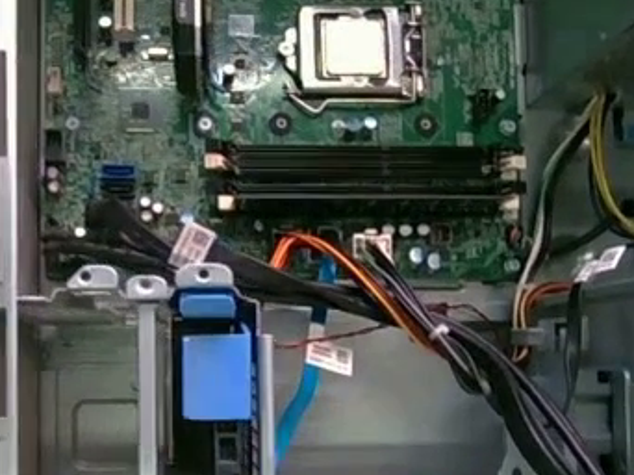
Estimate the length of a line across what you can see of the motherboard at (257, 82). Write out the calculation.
Actual size ≈ 24.2 cm
Edges: (45, 82), (516, 82)
Size in pixels = 516 - 45 = 471 px
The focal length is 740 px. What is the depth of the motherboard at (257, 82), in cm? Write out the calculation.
Depth = focal length · actual size / size in pixels = 740 · 24.2 / 471 = 38.0 cm
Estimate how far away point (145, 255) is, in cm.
31.0
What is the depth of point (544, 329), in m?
0.353
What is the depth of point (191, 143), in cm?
37.0
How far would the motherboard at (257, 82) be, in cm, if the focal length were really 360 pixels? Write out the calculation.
Depth = focal length · actual size / size in pixels = 360 · 24.2 / 471 = 18.5 cm
